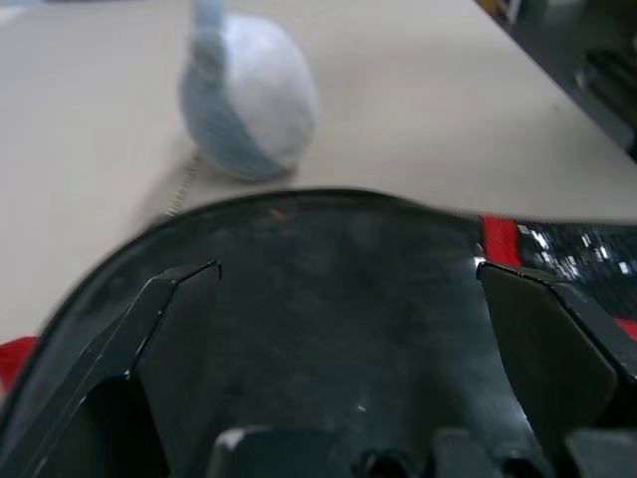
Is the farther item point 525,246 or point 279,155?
point 279,155

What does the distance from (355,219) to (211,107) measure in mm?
91

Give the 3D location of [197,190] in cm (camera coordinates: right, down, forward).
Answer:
(-7.2, -3.0, 23.5)

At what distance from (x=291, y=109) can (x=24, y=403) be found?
6.72 inches

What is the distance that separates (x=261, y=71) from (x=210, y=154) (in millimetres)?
55

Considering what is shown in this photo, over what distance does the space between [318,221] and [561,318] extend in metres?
0.121

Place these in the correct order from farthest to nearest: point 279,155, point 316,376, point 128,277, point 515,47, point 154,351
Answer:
point 515,47 > point 279,155 > point 128,277 > point 316,376 > point 154,351

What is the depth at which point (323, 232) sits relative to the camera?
0.178 meters

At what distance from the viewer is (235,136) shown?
204 mm

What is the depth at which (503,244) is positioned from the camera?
0.172m

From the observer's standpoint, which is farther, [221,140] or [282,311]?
[221,140]

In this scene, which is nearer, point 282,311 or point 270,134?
point 282,311

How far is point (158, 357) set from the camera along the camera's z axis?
65 millimetres

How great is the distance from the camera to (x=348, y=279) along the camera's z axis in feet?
0.520

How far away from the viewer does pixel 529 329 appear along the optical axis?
81 mm

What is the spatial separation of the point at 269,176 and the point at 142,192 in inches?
3.15

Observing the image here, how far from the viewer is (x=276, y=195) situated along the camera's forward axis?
0.625 feet

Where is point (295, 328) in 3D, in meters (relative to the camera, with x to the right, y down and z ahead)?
(-0.009, 0.031, 0.142)

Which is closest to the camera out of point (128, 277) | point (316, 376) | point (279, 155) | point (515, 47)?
point (316, 376)

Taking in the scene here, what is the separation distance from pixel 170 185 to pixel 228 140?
0.194 ft

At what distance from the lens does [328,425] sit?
118mm

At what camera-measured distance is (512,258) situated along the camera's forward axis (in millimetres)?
166

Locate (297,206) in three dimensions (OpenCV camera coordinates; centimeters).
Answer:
(-1.0, -1.7, 18.7)
